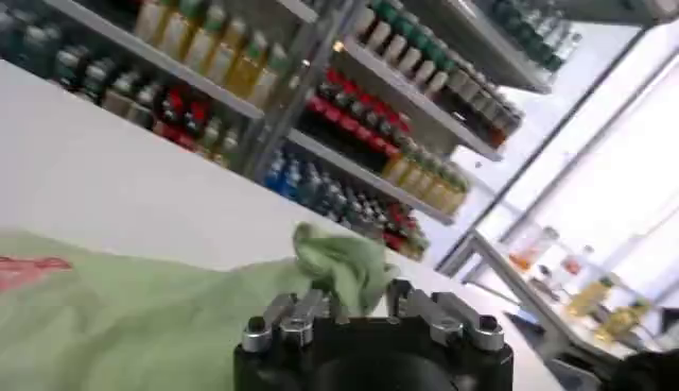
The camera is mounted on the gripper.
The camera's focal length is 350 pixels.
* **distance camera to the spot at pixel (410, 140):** 143.8 centimetres.
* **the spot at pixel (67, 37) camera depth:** 108.0 centimetres.
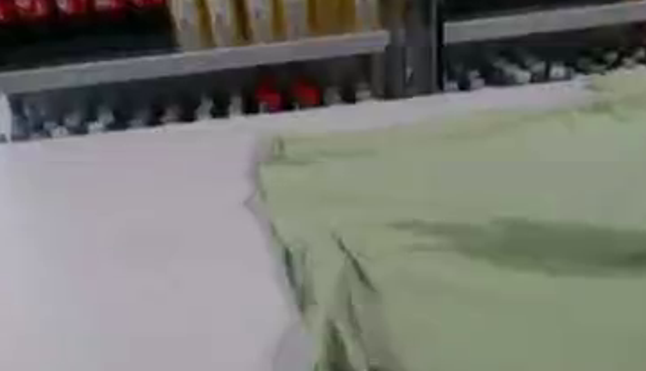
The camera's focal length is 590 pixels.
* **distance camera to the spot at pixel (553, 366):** 23.4 centimetres.
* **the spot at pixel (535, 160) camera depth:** 41.8 centimetres.
